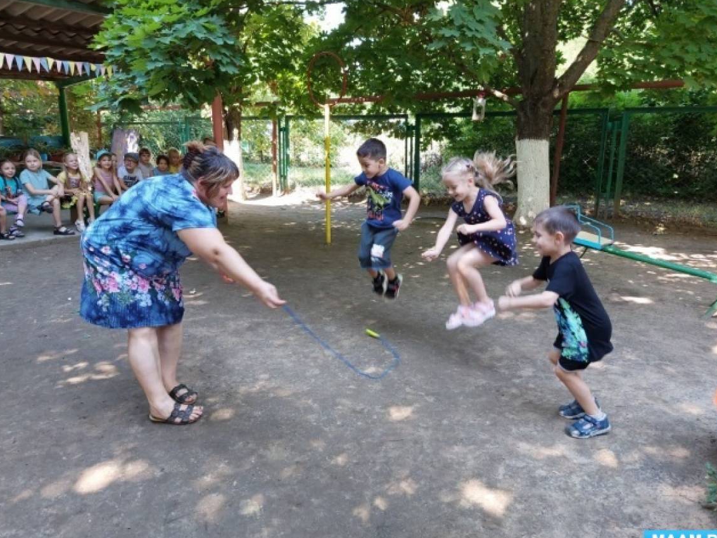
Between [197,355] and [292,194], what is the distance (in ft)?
33.7

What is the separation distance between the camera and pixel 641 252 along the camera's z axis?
7671 mm

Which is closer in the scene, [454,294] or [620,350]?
[620,350]

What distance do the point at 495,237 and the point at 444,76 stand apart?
7705 mm

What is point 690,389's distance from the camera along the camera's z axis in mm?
3480

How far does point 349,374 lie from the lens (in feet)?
12.0

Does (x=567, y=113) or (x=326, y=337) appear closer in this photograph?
(x=326, y=337)

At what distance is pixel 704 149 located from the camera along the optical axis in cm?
1211

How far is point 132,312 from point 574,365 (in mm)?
2246

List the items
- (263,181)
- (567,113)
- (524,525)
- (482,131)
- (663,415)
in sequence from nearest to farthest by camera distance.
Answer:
(524,525) → (663,415) → (567,113) → (482,131) → (263,181)

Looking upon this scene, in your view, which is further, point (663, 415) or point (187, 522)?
point (663, 415)

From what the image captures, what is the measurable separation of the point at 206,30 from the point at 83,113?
14.6 meters

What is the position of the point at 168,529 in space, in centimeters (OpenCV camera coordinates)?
(-76, 104, 222)

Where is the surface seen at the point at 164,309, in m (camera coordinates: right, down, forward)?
(-1.02, 0.21, 2.92)

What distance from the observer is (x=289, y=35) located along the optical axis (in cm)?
904

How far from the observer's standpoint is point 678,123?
1223 cm

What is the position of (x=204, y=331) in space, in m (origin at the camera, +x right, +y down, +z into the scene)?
(-1.23, 0.50, 4.43)

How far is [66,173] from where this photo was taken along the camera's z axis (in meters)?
8.27

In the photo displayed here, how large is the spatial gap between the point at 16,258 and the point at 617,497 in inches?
278

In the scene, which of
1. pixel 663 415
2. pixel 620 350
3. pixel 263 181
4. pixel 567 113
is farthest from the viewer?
pixel 263 181

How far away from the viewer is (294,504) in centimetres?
238

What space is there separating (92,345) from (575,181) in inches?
458

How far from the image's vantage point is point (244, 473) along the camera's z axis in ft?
8.50
